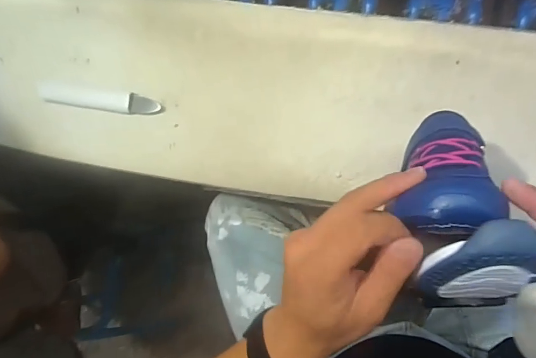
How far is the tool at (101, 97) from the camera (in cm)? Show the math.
Opposite edges: (39, 92), (164, 108)
True size across the line of sight ~ 16.7 cm
Size in pixels = sqrt((164 - 39)**2 + (108 - 92)**2) = 126 px
Focal length ~ 400 px
Distance from the camera = focal length * true size / size in pixels = 400 * 16.7 / 126 = 53.0 cm
